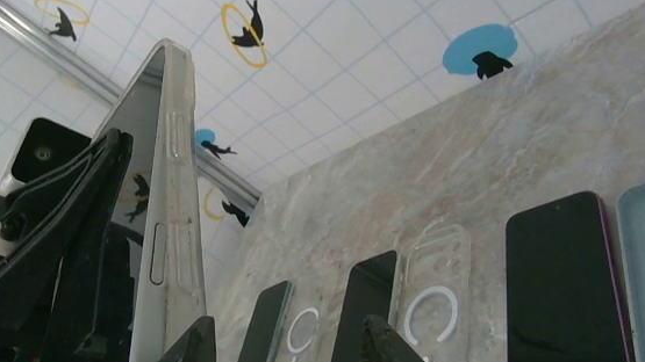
I want a half-size crop that includes the dark phone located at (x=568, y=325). Which half do I discard, left or right? Answer: left
Hooking the dark phone and towing it leftward across the picture would take it which way, toward the centre or away from the centre? Answer: toward the centre
